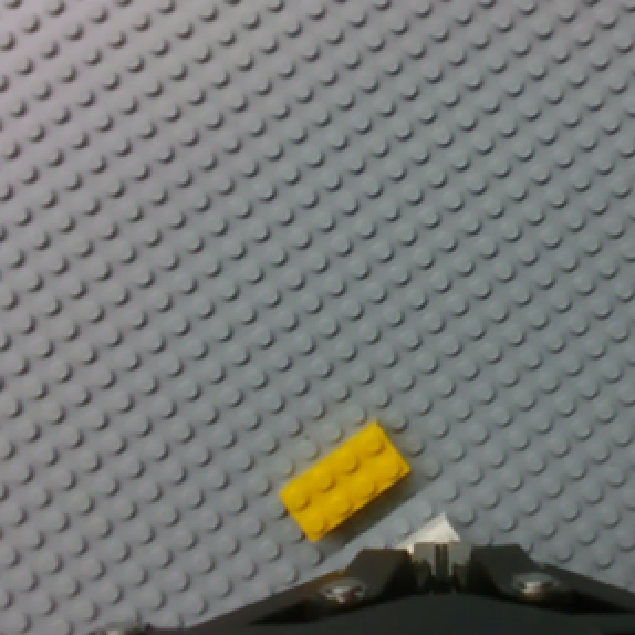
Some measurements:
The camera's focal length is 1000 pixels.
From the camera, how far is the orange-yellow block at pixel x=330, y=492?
about 26.4cm

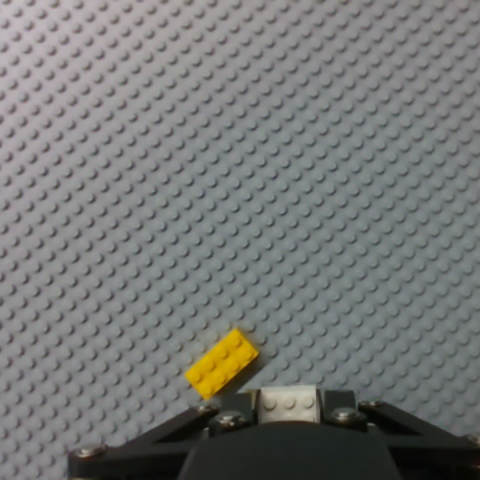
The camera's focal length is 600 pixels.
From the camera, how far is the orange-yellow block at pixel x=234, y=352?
about 27.8cm

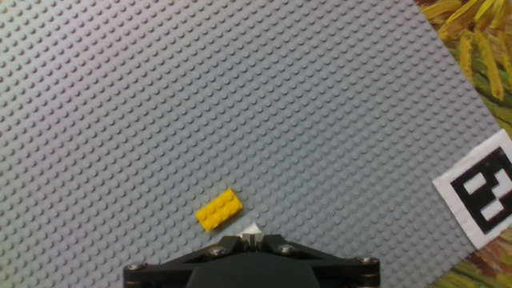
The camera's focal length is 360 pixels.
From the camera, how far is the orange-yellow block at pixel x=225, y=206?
about 26.6cm

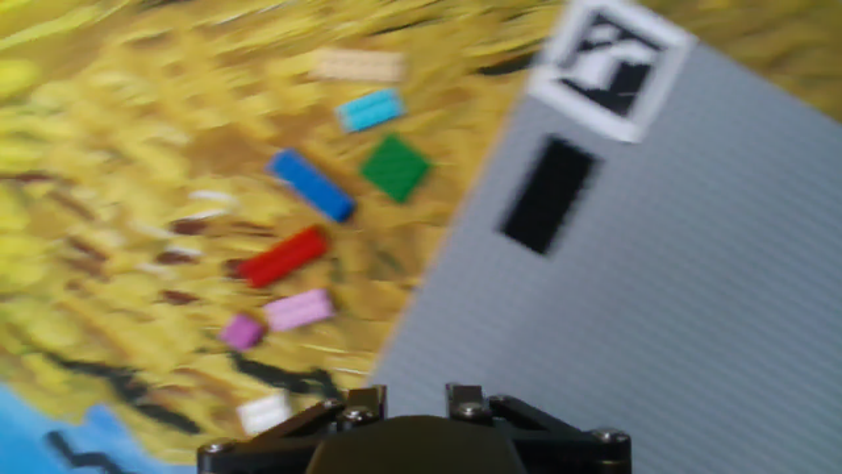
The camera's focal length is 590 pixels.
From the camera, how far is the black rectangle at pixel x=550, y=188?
about 33.9cm

